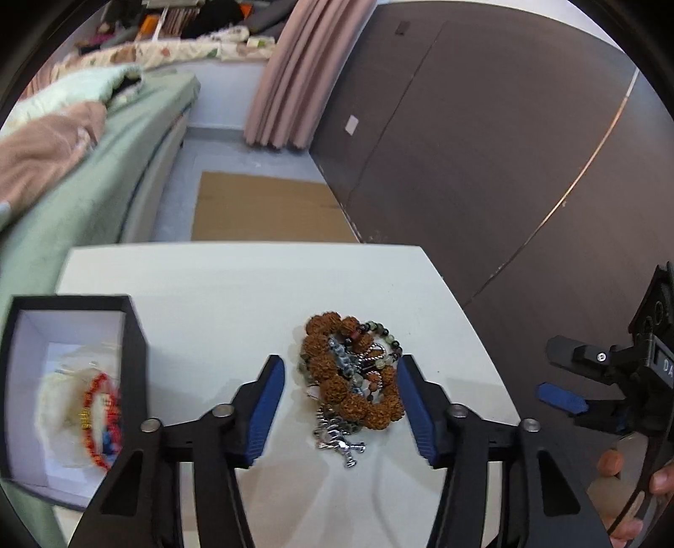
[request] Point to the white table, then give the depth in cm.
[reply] (236, 295), 20 cm
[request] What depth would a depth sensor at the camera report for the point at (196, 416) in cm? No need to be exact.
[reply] About 13 cm
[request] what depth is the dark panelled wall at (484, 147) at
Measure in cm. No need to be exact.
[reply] About 56 cm
